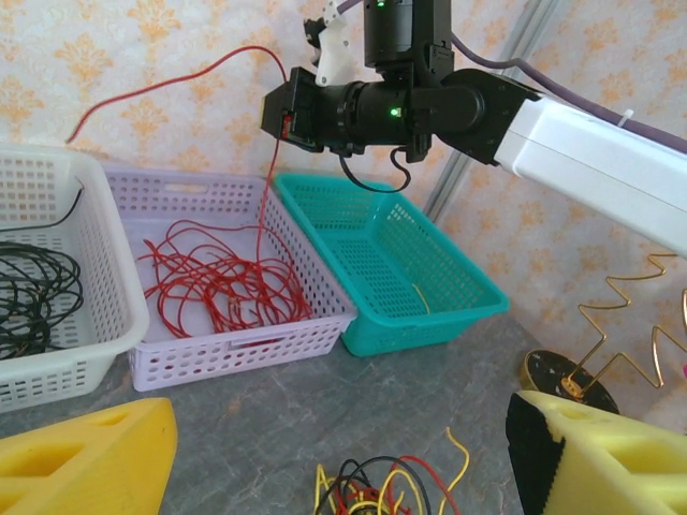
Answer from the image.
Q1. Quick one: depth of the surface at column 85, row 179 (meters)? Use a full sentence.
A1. From the lens, the surface at column 85, row 179 is about 0.535m away.

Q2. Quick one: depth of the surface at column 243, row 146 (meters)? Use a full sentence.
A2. From the lens, the surface at column 243, row 146 is about 0.672m away.

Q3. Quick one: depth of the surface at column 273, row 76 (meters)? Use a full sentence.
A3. From the lens, the surface at column 273, row 76 is about 0.624m away.

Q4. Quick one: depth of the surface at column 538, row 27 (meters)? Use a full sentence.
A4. From the lens, the surface at column 538, row 27 is about 0.766m away.

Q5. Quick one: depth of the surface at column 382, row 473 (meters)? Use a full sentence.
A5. From the lens, the surface at column 382, row 473 is about 0.443m away.

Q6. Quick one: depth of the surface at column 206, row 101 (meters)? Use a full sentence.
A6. From the lens, the surface at column 206, row 101 is about 0.600m away.

